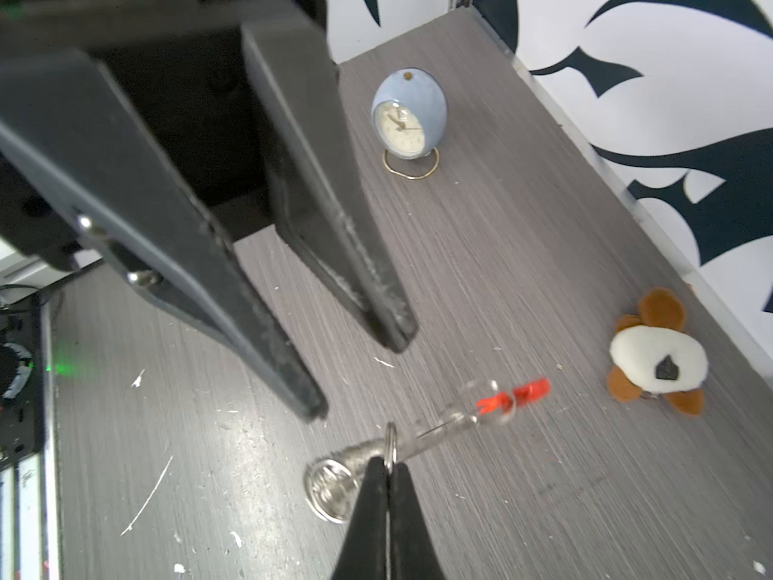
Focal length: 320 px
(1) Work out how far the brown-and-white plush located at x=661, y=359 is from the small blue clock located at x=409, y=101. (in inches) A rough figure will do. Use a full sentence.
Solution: The distance from the brown-and-white plush located at x=661, y=359 to the small blue clock located at x=409, y=101 is 13 in.
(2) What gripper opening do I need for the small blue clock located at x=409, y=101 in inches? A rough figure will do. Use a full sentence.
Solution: The estimated width of the small blue clock located at x=409, y=101 is 3 in.
